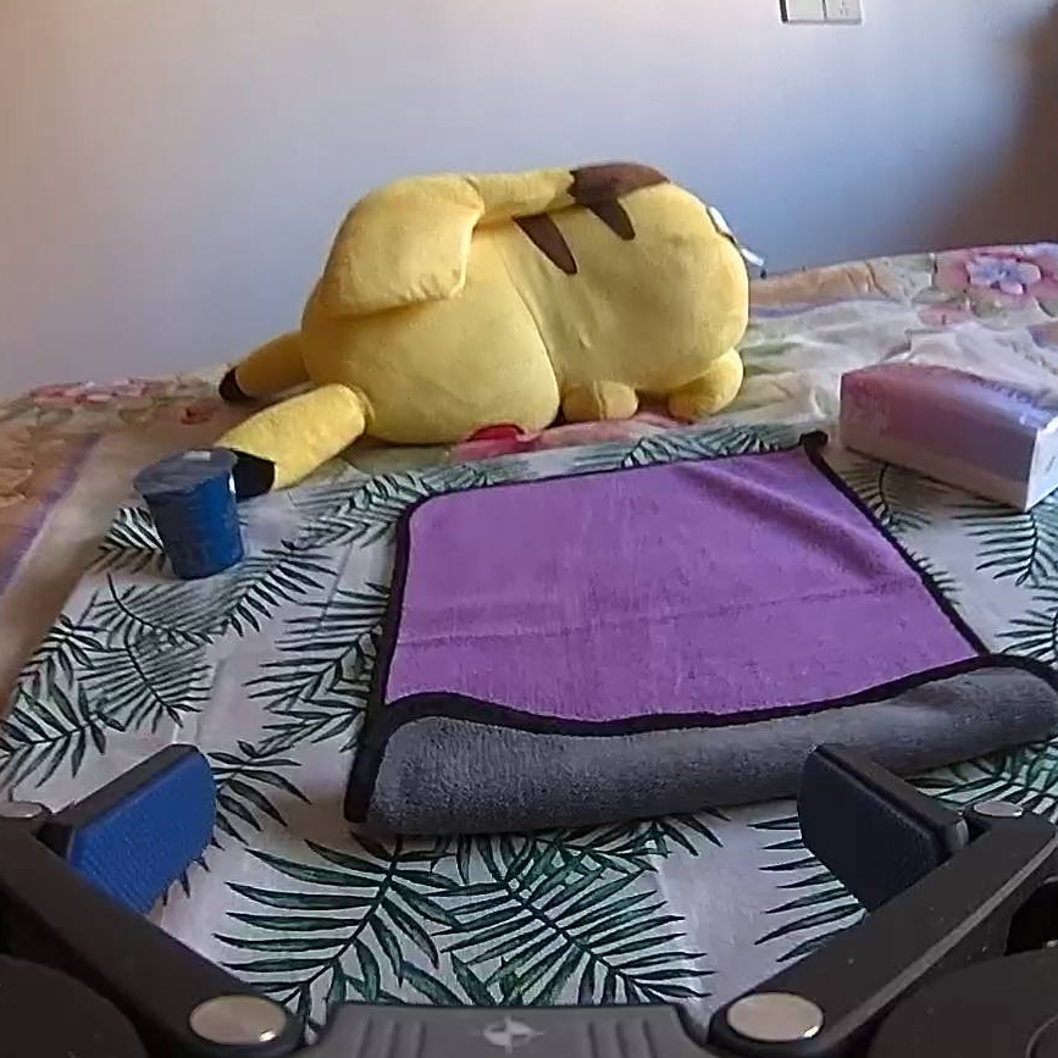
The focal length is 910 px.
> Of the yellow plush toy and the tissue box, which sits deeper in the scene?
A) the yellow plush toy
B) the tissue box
A) the yellow plush toy
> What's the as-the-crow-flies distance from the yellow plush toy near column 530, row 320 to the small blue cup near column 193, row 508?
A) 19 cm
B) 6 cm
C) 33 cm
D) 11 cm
C) 33 cm
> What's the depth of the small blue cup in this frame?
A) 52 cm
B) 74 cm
A) 52 cm
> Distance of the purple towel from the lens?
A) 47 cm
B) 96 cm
A) 47 cm
